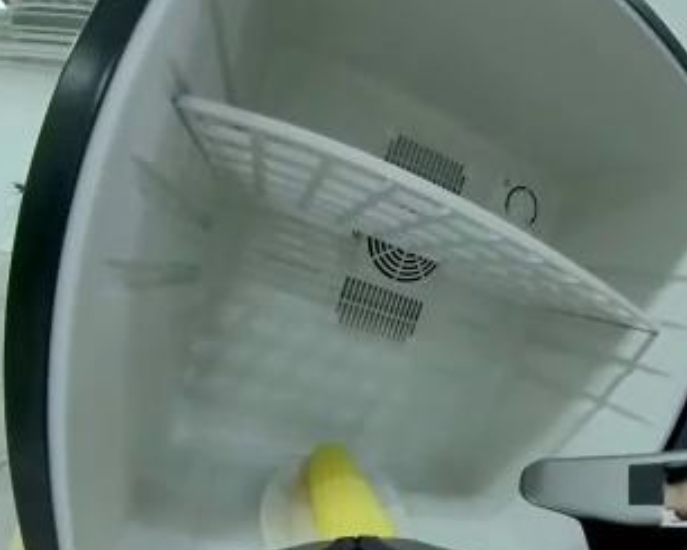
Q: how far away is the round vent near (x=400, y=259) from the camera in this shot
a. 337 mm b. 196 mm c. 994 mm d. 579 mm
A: a. 337 mm
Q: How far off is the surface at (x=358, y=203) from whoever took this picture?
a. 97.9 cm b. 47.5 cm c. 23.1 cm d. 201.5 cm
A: c. 23.1 cm
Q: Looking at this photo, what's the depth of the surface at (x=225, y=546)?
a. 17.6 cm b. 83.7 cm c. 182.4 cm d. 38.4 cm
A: a. 17.6 cm
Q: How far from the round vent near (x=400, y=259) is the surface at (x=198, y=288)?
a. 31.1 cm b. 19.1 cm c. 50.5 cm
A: b. 19.1 cm
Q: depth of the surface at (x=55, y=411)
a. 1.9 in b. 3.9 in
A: b. 3.9 in
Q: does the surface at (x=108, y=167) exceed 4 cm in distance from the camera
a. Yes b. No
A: a. Yes
